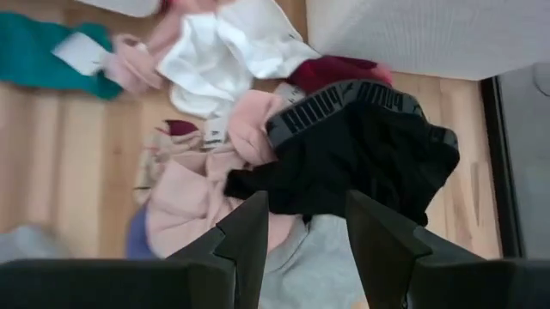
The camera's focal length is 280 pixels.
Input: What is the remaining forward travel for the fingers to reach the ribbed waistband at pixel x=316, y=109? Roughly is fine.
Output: 7 inches
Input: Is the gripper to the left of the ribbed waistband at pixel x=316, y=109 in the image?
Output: yes
